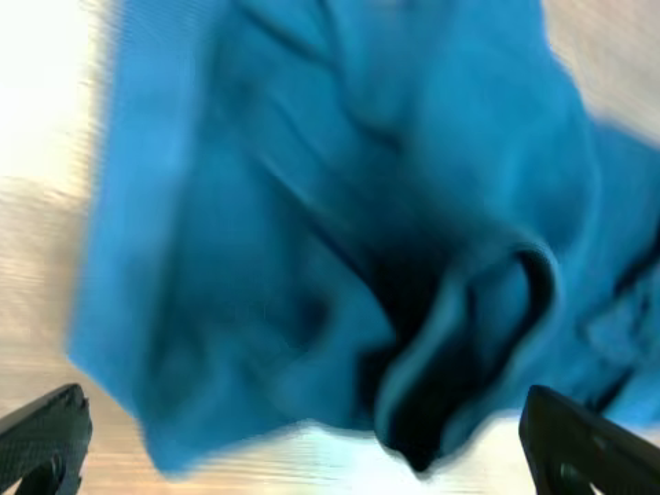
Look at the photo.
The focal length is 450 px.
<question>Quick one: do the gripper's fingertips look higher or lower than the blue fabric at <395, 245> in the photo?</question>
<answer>lower</answer>
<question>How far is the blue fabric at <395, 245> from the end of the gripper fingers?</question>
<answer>about 11.5cm</answer>
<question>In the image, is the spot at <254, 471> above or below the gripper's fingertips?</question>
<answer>below</answer>
